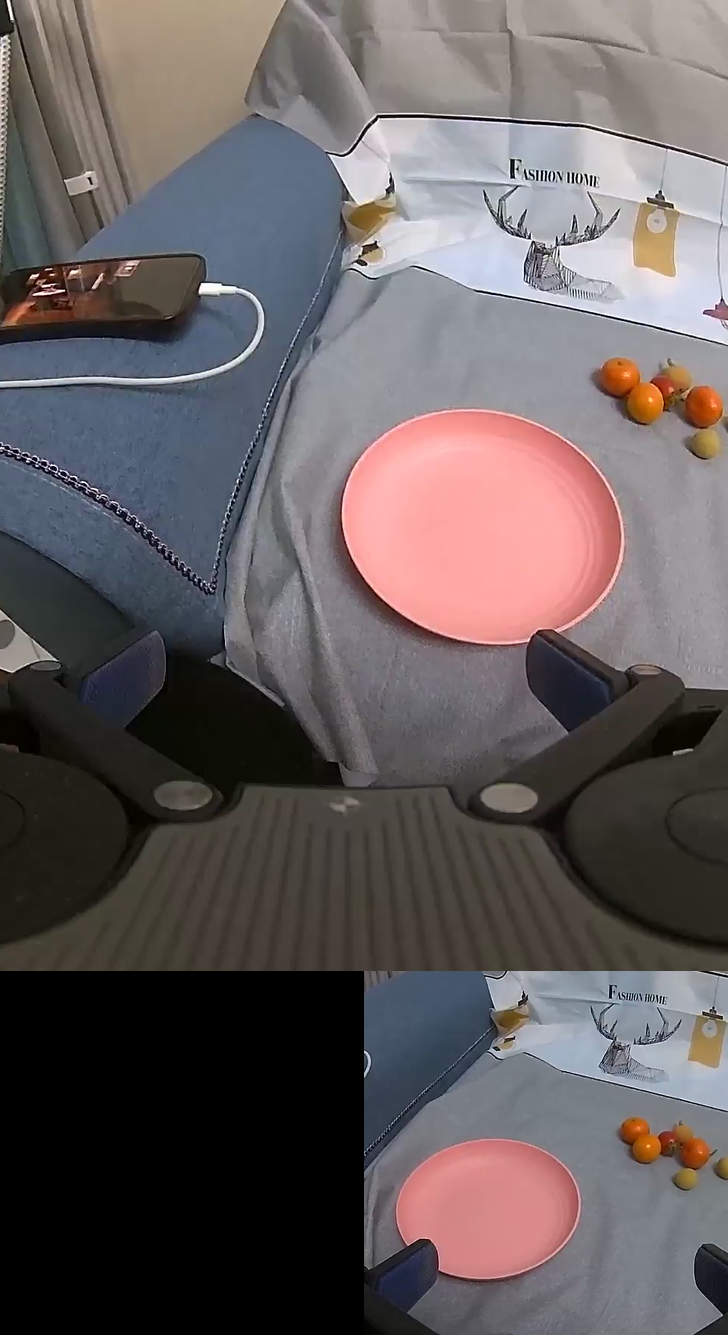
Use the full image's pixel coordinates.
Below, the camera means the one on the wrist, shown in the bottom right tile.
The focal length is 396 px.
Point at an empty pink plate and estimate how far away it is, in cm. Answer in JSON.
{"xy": [487, 1208], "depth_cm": 43.5}
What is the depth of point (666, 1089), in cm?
64.8
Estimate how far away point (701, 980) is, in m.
0.671
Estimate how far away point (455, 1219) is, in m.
0.418
